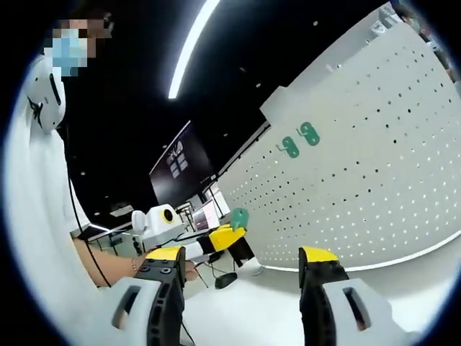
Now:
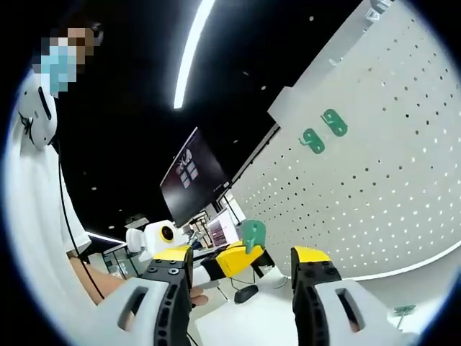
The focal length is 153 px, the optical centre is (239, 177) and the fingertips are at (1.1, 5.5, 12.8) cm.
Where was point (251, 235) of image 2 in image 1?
[237, 219]
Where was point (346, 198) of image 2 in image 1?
[326, 194]
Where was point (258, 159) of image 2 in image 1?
[246, 154]
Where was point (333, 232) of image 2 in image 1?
[311, 224]
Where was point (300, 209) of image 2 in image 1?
[278, 203]
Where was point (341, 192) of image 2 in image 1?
[321, 189]
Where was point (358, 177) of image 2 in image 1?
[337, 176]
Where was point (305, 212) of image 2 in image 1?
[283, 205]
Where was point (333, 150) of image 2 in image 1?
[307, 156]
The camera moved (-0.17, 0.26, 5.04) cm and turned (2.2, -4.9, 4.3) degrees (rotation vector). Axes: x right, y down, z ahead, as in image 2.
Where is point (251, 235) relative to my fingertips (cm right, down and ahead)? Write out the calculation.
Match in image 1: (237, 219)
Lens distortion: too large to triangulate
Depth by eye ~ 16.1 cm
Right of the camera ~ 1.4 cm
Down from the camera ~ 6.6 cm
Offset = (right, down, depth) - fingertips = (1.4, 6.6, 16.1) - (1.1, 5.5, 12.8) = (0.3, 1.1, 3.3) cm
If I closed now, would that point be between the fingertips? no
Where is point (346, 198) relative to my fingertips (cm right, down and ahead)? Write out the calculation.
Match in image 1: (326, 194)
Lens distortion: too large to triangulate
Depth by eye ~ 20.6 cm
Right of the camera ~ 17.9 cm
Down from the camera ~ 3.6 cm
Offset = (right, down, depth) - fingertips = (17.9, 3.6, 20.6) - (1.1, 5.5, 12.8) = (16.8, -1.9, 7.8) cm
If I closed now, would that point be between the fingertips? no
